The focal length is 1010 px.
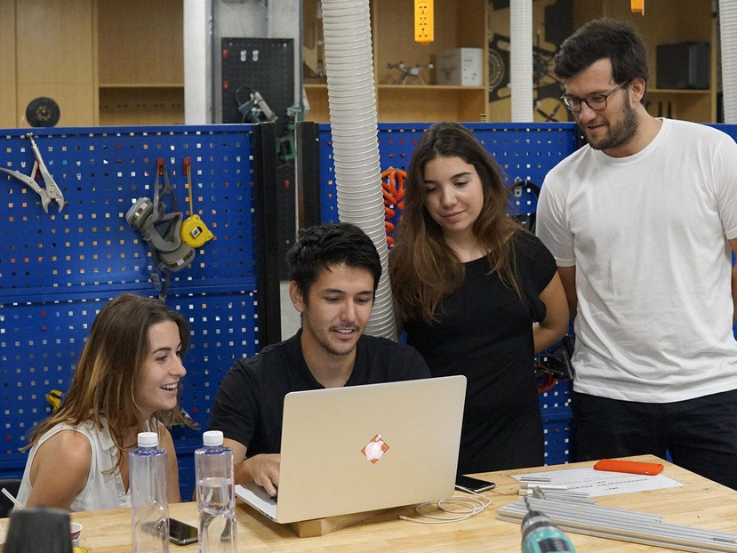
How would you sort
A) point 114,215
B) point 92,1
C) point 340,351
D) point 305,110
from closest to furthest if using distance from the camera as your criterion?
point 340,351 → point 114,215 → point 305,110 → point 92,1

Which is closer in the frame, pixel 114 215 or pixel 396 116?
pixel 114 215

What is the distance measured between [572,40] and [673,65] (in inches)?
267

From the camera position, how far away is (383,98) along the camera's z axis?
325 inches

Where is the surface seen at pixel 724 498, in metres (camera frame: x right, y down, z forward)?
(0.72, 0.45, 2.00)

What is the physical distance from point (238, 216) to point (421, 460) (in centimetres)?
128

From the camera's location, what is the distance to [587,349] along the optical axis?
257cm

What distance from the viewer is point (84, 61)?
751 centimetres

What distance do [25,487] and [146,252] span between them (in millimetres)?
828

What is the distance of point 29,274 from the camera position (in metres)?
2.81

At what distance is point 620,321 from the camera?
8.13ft

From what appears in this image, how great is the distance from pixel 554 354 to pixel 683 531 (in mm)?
1393

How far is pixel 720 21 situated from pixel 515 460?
77.0 inches

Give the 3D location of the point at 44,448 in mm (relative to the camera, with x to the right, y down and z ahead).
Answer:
(-701, 372, 2214)

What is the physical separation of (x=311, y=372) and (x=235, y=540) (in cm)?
59

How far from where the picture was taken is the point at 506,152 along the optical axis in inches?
123

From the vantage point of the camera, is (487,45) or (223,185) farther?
(487,45)

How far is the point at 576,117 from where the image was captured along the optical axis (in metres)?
2.49

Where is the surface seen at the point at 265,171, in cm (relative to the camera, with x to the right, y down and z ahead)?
(-29, -30, 291)

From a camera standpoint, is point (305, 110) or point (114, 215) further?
point (305, 110)

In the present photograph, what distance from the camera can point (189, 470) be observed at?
297cm

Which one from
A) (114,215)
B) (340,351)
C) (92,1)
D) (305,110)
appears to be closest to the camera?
(340,351)

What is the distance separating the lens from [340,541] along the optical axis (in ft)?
5.87
